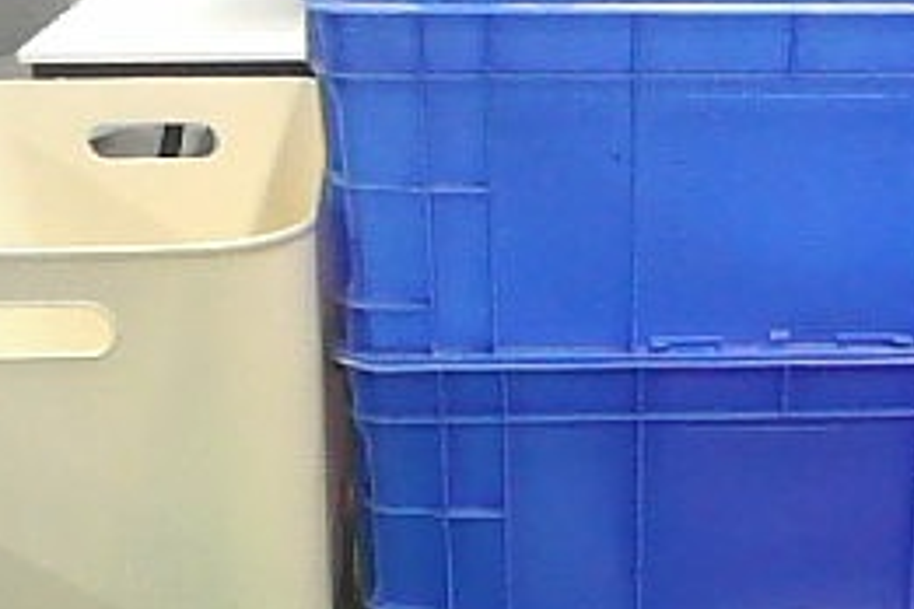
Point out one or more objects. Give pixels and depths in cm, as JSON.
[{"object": "cream plastic storage basket", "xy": [54, 379], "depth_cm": 75.3}]
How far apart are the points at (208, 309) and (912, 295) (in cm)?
31.7
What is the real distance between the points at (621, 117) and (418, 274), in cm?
11.6
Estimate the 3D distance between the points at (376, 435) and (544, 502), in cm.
8.6
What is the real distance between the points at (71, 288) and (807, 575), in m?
0.369
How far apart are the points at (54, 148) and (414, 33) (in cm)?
42.9
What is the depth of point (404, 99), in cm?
74.7
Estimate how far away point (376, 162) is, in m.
0.762
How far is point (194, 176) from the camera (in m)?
1.069
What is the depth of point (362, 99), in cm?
74.9
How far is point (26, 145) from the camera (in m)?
1.063
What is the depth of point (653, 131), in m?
0.765
